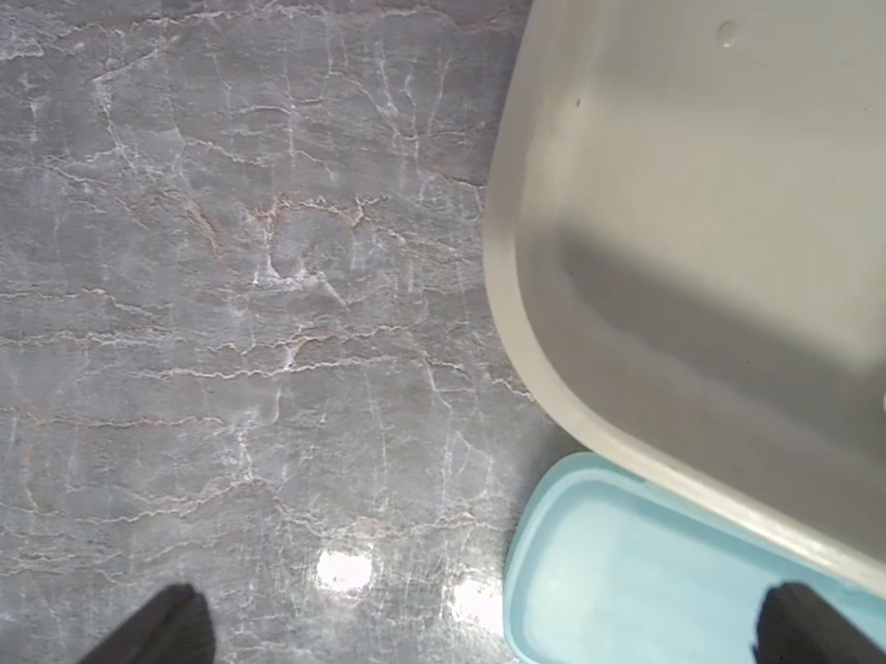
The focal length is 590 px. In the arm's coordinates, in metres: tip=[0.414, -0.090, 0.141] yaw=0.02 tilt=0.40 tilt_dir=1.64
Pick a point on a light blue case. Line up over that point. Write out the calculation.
Light blue case: at (672, 620)
Spot straight below the gripper: (478, 399)
Offset right in the image ≈ 0.070 m
Offset up in the image ≈ -0.071 m
Image right, in the arm's axes = (cos(yaw), sin(yaw)) = (cos(0.02), sin(0.02)) = (1.000, 0.020)
Image up, in the arm's axes = (-sin(yaw), cos(yaw)) = (-0.020, 1.000)
Move = offset right · image right + offset up · image up = 0.070 · (1.000, 0.020) + (-0.071) · (-0.020, 1.000) = (0.071, -0.070) m
Goal = tip + move = (0.414, -0.090) + (0.071, -0.070) = (0.485, -0.160) m
Length of the move = √(0.071² + (-0.070)²) = 0.100 m
Lined up to begin with (within 0.02 m)? 0.100 ≥ 0.02, so no
